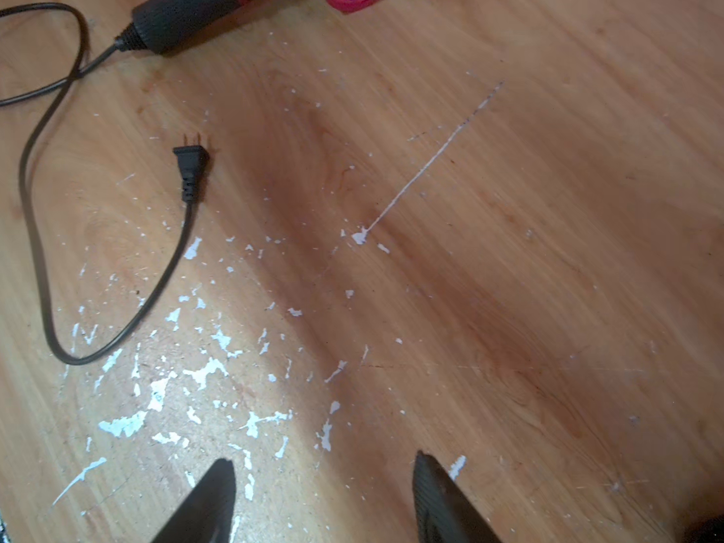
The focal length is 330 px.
Which side of the fingers is the plug seen at column 193, row 155 on, and how far over?
Left: 4.5in

In the robot's wrist image, does the tool tip move up or down to aim at the plug seen at column 193, row 155?
Up

how far is the plug seen at column 193, row 155 in front of gripper along the direction its pointing
9.2in

